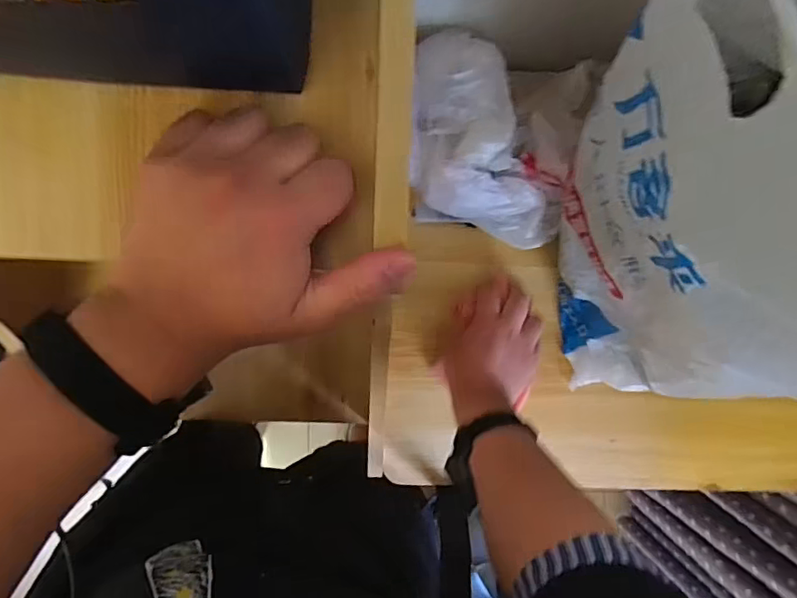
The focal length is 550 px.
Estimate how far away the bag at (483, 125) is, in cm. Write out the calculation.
Endpoints: (443, 30), (521, 250)
Actual size ≈ 23.6 cm
Size in pixels = √((521 - 443)² + (250 - 30)²) = 233 px
Distance from the camera = focal length × actual size / size in pixels = 550 × 23.6 / 233 = 55.7 cm
